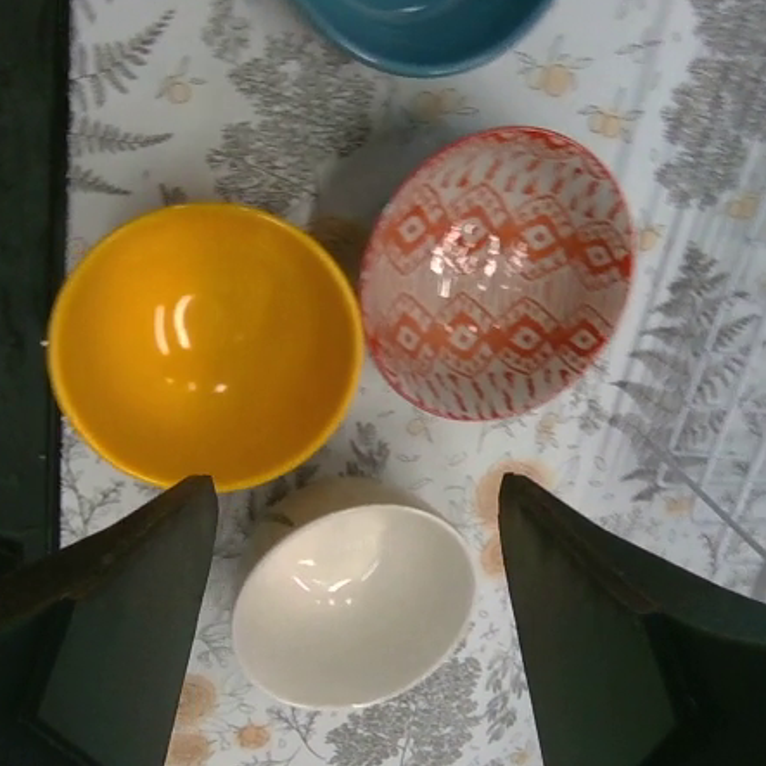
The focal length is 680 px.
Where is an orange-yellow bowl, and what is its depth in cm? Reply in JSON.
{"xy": [206, 339], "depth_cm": 28.6}
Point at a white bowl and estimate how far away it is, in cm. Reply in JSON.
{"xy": [353, 626], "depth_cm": 35.6}
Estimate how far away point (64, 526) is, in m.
0.32
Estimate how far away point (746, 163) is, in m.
0.34
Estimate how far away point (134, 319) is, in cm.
26.7
